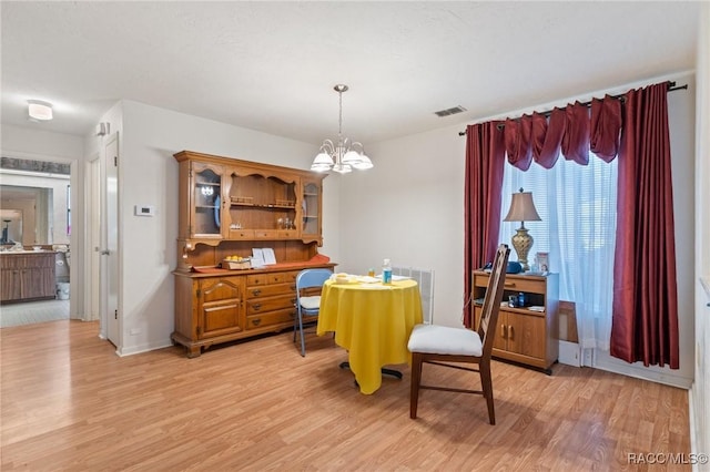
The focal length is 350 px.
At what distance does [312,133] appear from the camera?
14.7 feet

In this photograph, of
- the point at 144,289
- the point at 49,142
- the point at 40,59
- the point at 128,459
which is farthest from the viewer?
the point at 49,142

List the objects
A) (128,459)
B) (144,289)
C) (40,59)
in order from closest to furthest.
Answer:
(128,459) → (40,59) → (144,289)

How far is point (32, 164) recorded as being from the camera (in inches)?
236

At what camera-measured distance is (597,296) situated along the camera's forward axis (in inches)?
120

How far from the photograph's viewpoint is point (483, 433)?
2090mm

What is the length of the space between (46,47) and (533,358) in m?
4.34

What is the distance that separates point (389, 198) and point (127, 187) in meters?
2.95

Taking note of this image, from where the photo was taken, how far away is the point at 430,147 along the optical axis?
423 centimetres

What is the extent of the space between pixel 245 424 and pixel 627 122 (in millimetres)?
3590

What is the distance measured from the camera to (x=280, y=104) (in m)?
3.43

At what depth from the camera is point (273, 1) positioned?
187 centimetres

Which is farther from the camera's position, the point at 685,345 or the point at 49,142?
the point at 49,142

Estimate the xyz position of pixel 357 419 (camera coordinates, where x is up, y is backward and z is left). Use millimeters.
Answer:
(-1175, -2246, -18)

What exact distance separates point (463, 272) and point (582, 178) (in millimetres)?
1463

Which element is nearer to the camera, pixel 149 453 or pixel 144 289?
pixel 149 453

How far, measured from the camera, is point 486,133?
3639 millimetres

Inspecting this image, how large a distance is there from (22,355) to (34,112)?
7.72 feet

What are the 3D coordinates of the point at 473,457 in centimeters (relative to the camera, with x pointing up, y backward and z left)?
(-118, -188, -63)

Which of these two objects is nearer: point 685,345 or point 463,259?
point 685,345

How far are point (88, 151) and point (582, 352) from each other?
6.10 metres

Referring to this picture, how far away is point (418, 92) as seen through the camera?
3098 millimetres

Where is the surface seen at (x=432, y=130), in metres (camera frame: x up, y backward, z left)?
(1.27, -4.20, -0.92)
